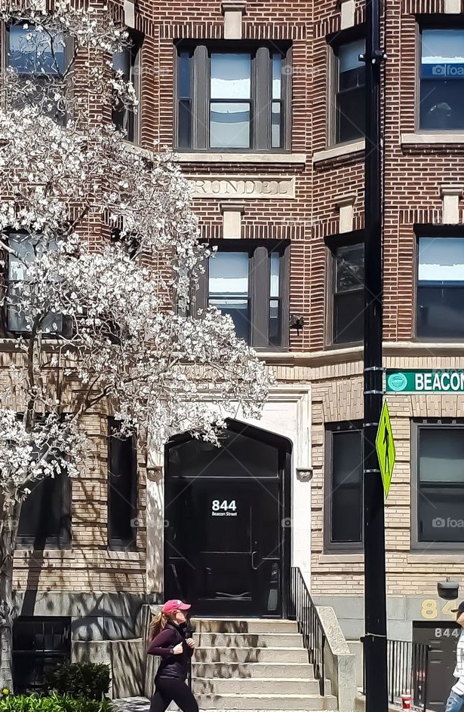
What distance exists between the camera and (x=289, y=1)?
25262 millimetres

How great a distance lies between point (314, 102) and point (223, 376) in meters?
6.14

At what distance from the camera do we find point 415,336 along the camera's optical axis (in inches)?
942

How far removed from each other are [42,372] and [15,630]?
3923 mm

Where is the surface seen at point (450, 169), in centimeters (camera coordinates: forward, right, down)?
(2410, 355, -303)

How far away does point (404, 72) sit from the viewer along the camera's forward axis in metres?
24.3

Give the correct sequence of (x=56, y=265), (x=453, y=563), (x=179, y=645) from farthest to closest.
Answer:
1. (x=453, y=563)
2. (x=56, y=265)
3. (x=179, y=645)

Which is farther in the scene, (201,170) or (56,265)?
(201,170)

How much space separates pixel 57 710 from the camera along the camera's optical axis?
1888 centimetres

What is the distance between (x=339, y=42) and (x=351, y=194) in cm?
283

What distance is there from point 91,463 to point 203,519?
2.66m

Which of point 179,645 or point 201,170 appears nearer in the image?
point 179,645

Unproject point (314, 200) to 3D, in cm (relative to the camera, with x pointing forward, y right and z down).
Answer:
(2495, 138, -262)

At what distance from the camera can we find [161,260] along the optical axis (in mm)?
23512

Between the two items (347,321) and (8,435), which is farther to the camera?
(347,321)

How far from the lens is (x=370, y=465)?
14.0 meters

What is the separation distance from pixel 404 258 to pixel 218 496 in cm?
499

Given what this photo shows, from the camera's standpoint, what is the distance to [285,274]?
2502cm

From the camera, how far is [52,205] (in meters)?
19.2

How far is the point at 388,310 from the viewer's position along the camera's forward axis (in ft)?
78.3

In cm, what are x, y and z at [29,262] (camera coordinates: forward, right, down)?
(2304, -314, -146)

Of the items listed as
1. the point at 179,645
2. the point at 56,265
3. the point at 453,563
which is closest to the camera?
the point at 179,645

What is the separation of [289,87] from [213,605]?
8797 mm
